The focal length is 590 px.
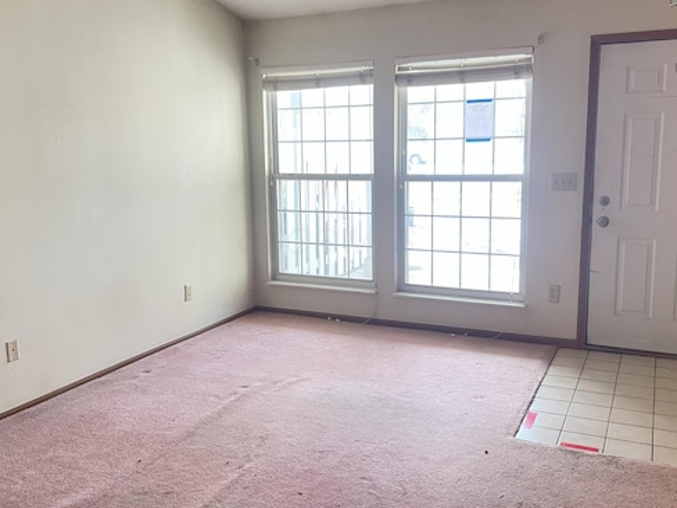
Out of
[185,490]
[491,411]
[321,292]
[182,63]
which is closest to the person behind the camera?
[185,490]

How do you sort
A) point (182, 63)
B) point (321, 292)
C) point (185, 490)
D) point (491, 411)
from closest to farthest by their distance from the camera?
point (185, 490) < point (491, 411) < point (182, 63) < point (321, 292)

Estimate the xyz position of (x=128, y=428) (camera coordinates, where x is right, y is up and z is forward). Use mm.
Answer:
(-1009, -835, 2841)

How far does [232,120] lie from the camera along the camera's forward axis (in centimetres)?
461

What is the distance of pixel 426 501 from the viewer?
2227mm

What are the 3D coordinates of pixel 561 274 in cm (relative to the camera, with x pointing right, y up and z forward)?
(148, -13, 399)

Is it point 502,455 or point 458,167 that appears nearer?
point 502,455

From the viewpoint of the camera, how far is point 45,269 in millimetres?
3124

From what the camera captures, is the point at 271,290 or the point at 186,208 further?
the point at 271,290

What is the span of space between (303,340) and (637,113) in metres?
2.62

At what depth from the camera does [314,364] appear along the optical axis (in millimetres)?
3698

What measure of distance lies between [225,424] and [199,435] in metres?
0.15

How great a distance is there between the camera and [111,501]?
224 cm

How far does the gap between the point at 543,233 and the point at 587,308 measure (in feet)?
1.87

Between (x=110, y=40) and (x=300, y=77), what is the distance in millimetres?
1557

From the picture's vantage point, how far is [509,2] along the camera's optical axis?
3.87m

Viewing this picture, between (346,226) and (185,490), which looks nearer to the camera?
(185,490)

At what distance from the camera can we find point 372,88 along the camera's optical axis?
14.3ft

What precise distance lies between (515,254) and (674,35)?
1638mm

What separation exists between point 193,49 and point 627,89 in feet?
9.45

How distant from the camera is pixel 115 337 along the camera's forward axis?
363 centimetres

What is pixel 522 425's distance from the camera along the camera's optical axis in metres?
2.87

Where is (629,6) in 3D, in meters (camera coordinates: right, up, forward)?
(1.76, 1.50, 3.60)
